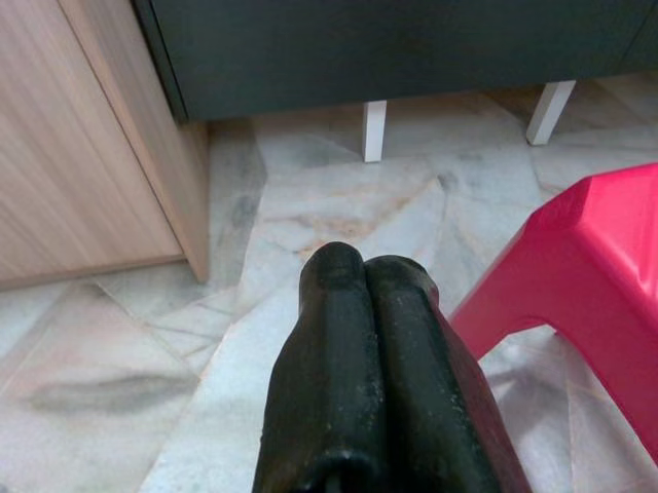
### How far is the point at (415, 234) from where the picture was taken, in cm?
80.1 cm.

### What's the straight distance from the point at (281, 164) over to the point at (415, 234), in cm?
About 33.6 cm, straight-line.

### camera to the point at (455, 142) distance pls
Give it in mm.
I'd say 960 mm.

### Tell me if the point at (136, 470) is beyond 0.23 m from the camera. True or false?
true

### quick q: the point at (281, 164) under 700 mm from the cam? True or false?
false

